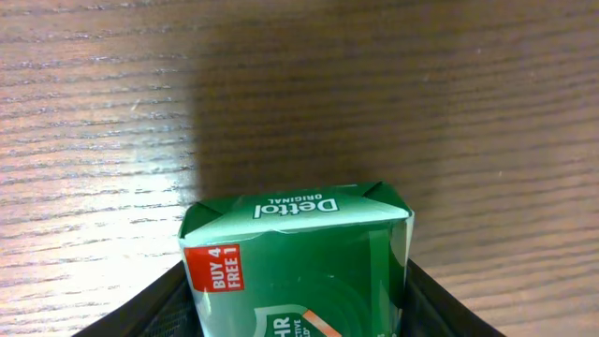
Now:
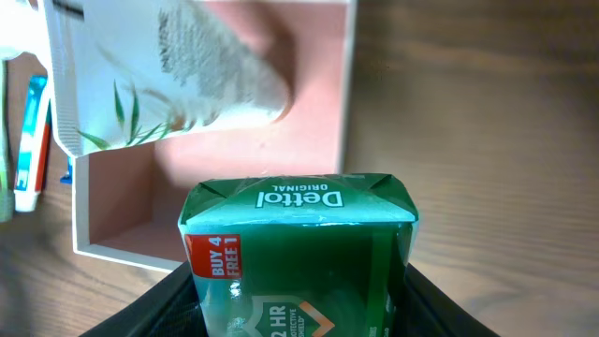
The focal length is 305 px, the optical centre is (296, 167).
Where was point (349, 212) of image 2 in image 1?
moved
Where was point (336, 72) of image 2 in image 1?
out of view
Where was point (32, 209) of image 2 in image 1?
out of view
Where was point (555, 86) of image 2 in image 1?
out of view
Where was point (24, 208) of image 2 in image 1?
out of view
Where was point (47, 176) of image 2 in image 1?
out of view
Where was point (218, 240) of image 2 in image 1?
moved
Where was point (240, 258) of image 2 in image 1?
moved
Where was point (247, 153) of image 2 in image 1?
out of view
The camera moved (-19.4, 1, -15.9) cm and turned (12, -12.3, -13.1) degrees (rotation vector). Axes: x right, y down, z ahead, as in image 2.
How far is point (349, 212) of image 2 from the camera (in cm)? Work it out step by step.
Match in image 1: it moved, so can't triangulate
Depth ≈ 6.5 cm
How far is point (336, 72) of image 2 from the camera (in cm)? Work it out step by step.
Match in image 1: out of view, so can't triangulate
Depth ≈ 26.7 cm
